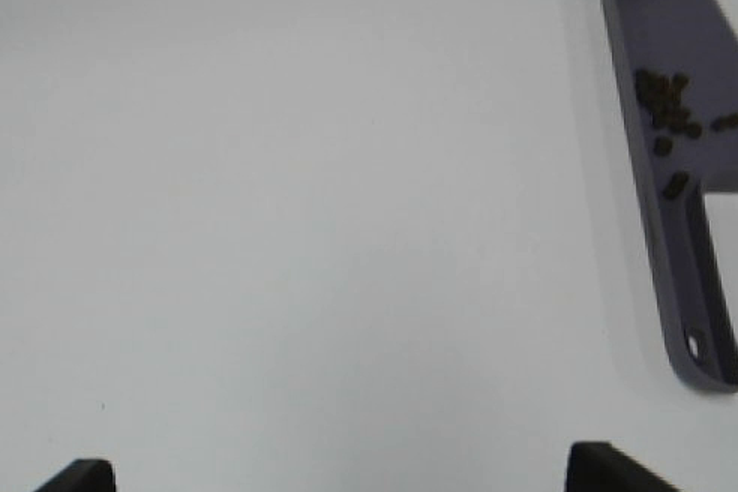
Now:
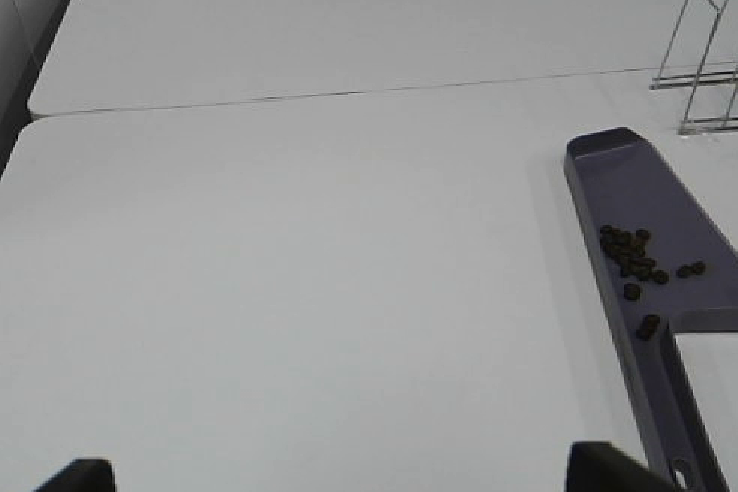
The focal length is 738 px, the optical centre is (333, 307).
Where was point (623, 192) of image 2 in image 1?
[664, 30]
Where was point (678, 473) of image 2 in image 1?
[692, 340]
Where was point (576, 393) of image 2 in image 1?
[596, 257]
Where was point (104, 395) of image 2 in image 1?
[116, 252]
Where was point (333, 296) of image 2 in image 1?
[349, 147]
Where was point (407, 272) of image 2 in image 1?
[427, 121]
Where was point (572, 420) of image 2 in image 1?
[590, 285]
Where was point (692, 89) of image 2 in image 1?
out of view
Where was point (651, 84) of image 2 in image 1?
out of view
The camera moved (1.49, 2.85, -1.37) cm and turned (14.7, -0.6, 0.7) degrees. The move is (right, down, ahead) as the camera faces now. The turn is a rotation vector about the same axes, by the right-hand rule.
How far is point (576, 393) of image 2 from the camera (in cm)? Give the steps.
Same point in image 1: (596, 257)
Lens distortion: small
Corrected for the turn = (596, 257) rotated by (-14.7, 0.6, -0.7) degrees = (609, 445)
Parallax in y = 445 - 393 = 52 px
Pixels from centre = 445 - 307 = 138 px
Depth = (focal length * move down - pixels from centre * move ahead) / parallax = (738 * 2.85 - 138 * (-1.37)) / 52 = (2103.3 - (-189.06)) / 52 = 2292.36 / 52 = 44.1 cm
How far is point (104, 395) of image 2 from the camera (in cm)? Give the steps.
Same point in image 1: (116, 252)
Lens distortion: small
Corrected for the turn = (116, 252) rotated by (-14.7, 0.6, -0.7) degrees = (122, 445)
Parallax in y = 445 - 395 = 50 px
Pixels from centre = 445 - 307 = 138 px
Depth = (focal length * move down - pixels from centre * move ahead) / parallax = (738 * 2.85 - 138 * (-1.37)) / 50 = (2103.3 - (-189.06)) / 50 = 2292.36 / 50 = 45.8 cm
